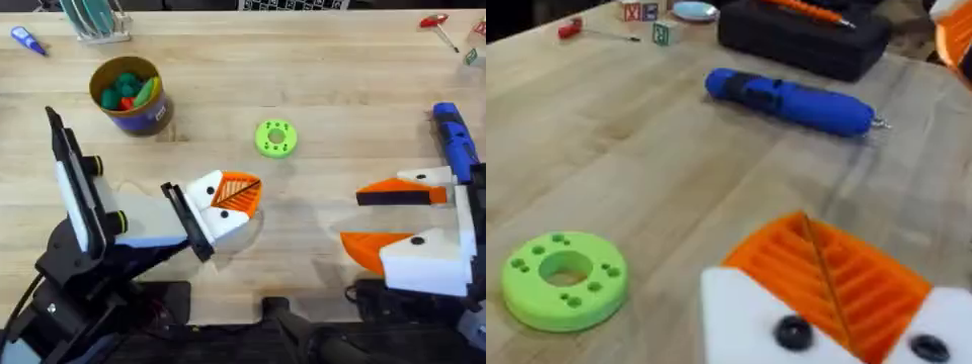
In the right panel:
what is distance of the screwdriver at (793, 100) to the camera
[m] ~0.619 m
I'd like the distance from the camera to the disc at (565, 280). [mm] ~394 mm
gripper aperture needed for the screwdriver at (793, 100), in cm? ~4.6 cm
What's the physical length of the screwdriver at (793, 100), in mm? ~208 mm
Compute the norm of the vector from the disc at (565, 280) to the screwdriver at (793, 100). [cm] ~36.3 cm
